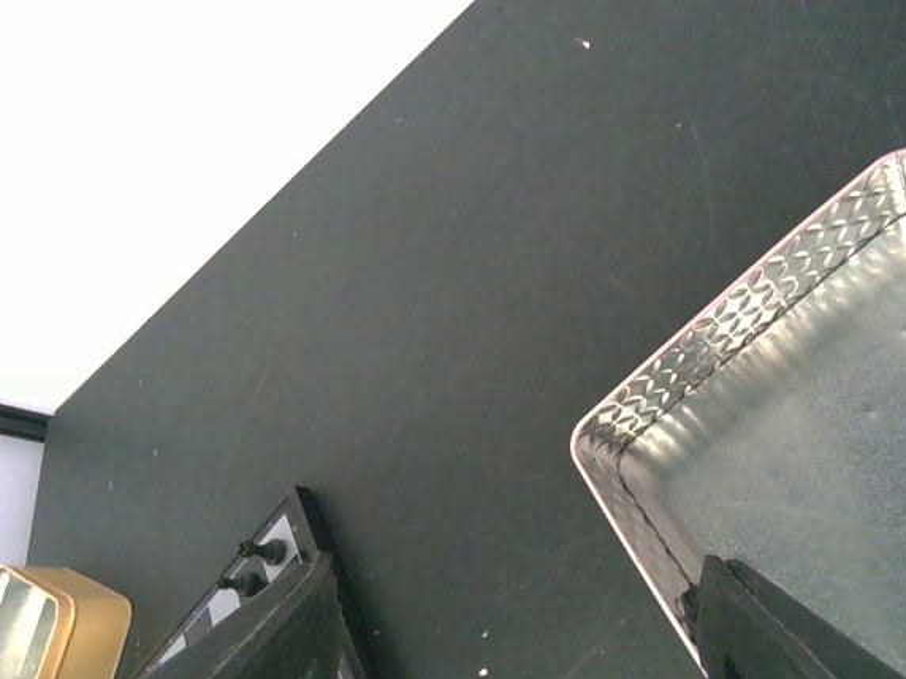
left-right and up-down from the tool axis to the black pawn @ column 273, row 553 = left: 0.15 metres and down: 0.20 metres
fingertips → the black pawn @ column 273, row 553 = 0.34 metres
